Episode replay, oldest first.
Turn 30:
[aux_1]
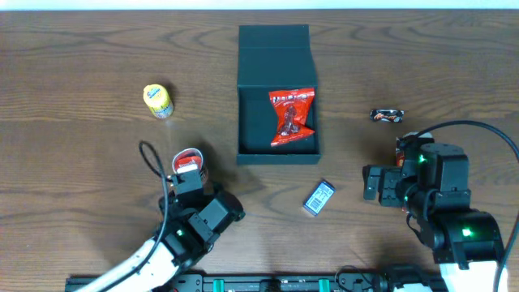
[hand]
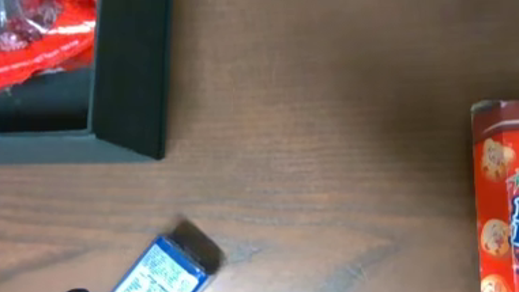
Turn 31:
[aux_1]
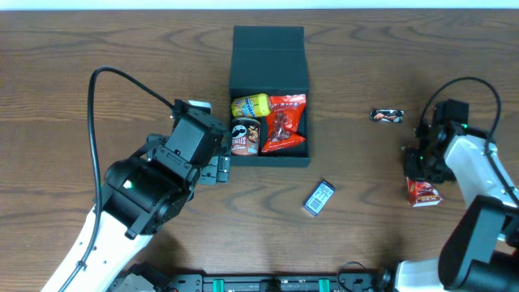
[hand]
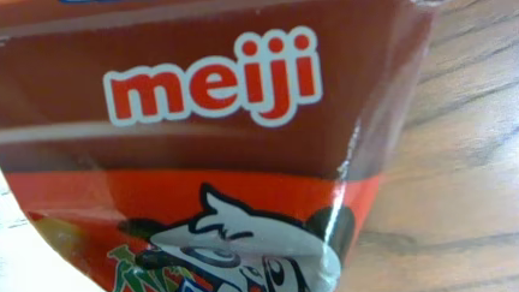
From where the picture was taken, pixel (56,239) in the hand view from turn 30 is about 30 centimetres away.
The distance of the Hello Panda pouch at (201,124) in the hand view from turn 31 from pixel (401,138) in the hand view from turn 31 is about 10 centimetres.
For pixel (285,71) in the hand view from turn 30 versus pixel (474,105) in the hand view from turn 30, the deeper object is pixel (285,71) in the hand view from turn 30.
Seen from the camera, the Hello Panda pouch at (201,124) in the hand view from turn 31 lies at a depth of 5 centimetres.
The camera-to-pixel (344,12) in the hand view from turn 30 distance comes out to 30 centimetres.
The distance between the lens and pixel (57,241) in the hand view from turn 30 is 30 centimetres.
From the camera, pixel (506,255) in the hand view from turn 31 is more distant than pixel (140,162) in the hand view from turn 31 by 12 centimetres.
